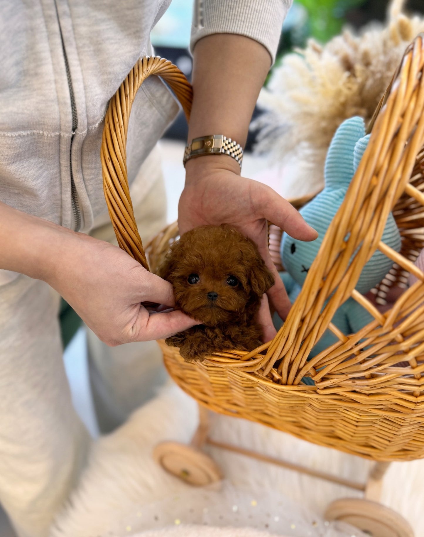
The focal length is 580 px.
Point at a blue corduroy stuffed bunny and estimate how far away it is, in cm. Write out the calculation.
Pixel: (322, 218)
Edges: (310, 379), (344, 121)
Span in pixels = sqrt((344 - 310)^2 + (379 - 121)^2) = 260 px
True span ≈ 29.8 cm
Depth = focal length * true span / span in pixels = 580 * 29.8 / 260 = 66.5 cm
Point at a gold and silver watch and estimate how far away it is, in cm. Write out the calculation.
Pixel: (213, 148)
Edges: (185, 148), (242, 148)
Span in pixels = 242 - 185 = 57 px
True span ≈ 5.8 cm
Depth = focal length * true span / span in pixels = 580 * 5.8 / 57 = 59.0 cm
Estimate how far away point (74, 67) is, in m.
0.484
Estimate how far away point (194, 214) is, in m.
0.606
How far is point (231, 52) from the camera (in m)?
0.582
